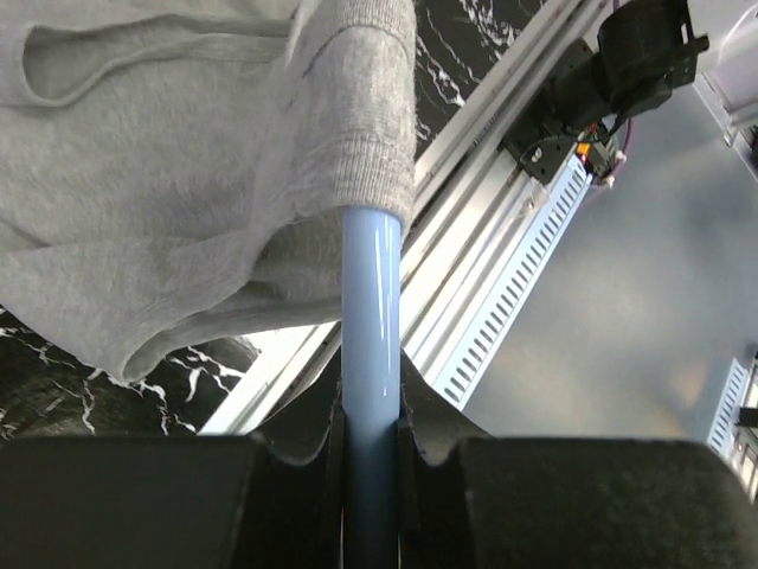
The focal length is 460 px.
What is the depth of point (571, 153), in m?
0.52
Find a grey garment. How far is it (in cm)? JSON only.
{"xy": [187, 141], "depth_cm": 28.4}
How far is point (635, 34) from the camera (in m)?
0.39
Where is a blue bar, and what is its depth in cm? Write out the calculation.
Location: (372, 236)
Edges: (342, 388), (399, 388)
Span in the image = 399 - 342 = 57 px
Real span ≈ 1.1 cm
Distance = focal length · real span / span in the image = 460 · 1.1 / 57 = 8.9 cm
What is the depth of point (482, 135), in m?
0.47
